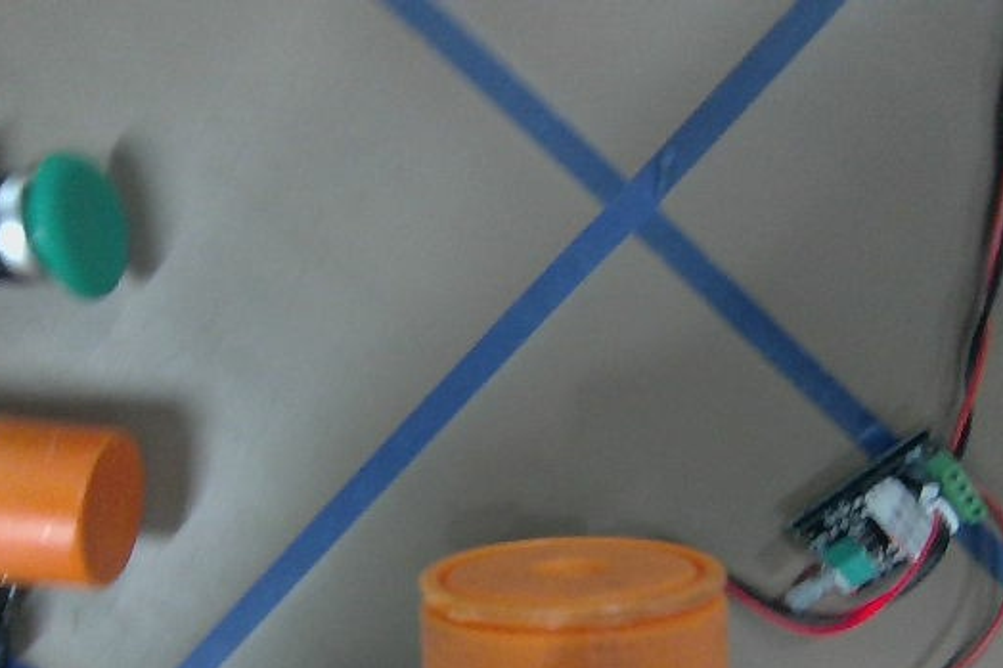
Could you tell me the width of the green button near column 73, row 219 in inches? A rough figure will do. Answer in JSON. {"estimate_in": 1}
